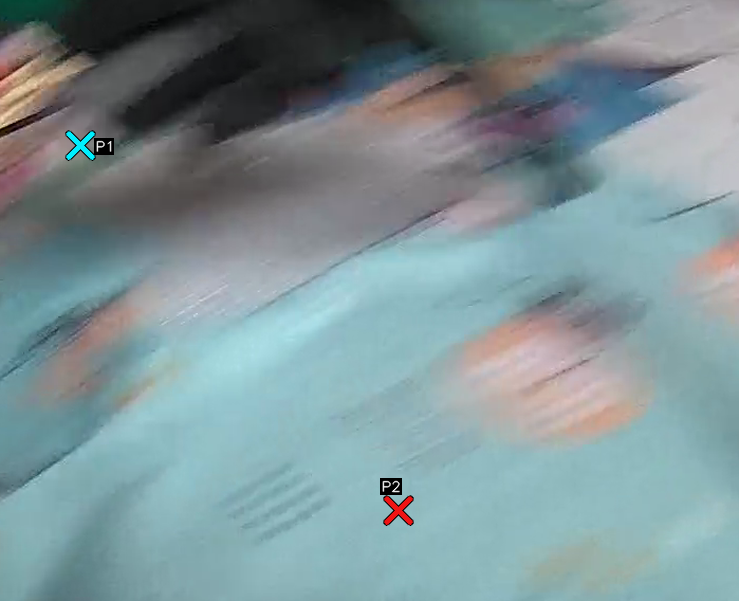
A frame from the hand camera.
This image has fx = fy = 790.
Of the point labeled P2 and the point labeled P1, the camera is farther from the point labeled P1.
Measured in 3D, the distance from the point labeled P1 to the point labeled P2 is 52 centimeters.
